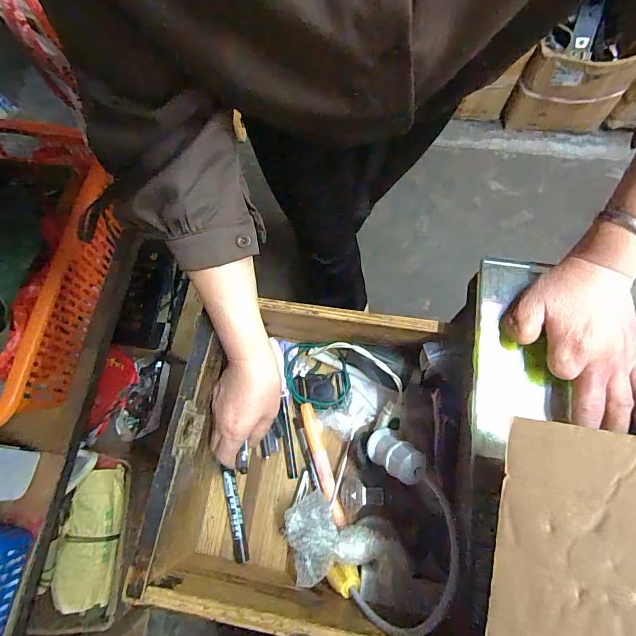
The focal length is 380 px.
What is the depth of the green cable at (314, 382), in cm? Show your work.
Edges: (316, 344), (316, 410)
Actual size ~ 8.2 cm
Size in pixels = 410 - 344 = 66 px
Distance from the camera = focal length * actual size / size in pixels = 380 * 8.2 / 66 = 47.2 cm
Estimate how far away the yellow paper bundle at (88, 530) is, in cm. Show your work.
Edges: (100, 468), (76, 613)
Actual size ~ 28.8 cm
Size in pixels = sqrt((100 - 76)**2 + (613 - 468)**2) = 147 px
Distance from the camera = focal length * actual size / size in pixels = 380 * 28.8 / 147 = 74.4 cm
